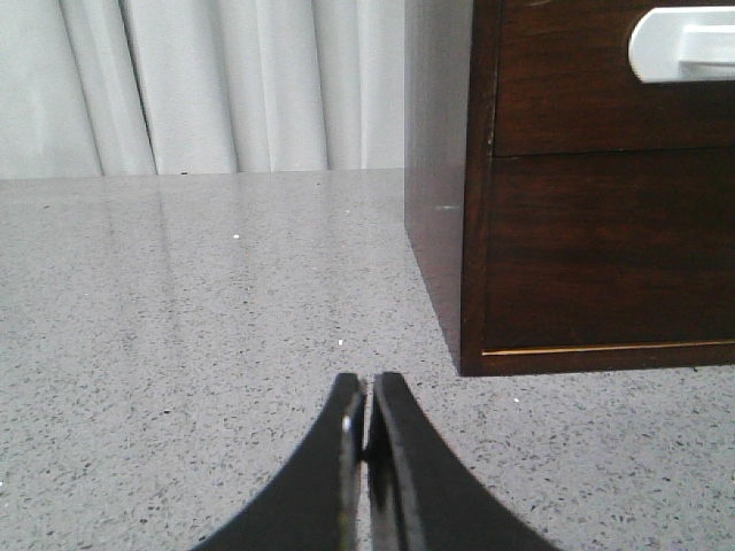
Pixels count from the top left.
In camera coordinates, the drawer at (609, 75) has a depth of 24.9 cm.
The left-right offset of the drawer at (609, 75) with respect to the end effector is 10.8 cm right.
On the wrist cam picture, the drawer at (609, 75) is away from where the fingers aim, vertically, by 5.7 cm up.
